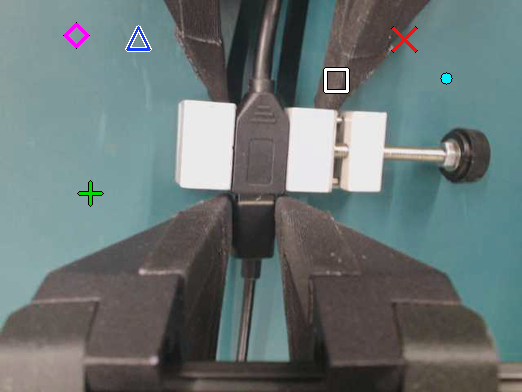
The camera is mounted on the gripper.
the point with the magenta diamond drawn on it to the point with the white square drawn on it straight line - 79mm.
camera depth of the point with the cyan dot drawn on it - 190mm.
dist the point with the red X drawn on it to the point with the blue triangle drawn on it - 90mm.
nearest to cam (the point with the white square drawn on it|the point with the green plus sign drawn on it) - The point with the white square drawn on it.
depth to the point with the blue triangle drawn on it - 162mm.
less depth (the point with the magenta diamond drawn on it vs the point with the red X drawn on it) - The point with the magenta diamond drawn on it.
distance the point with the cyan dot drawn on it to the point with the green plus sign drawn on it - 129mm.
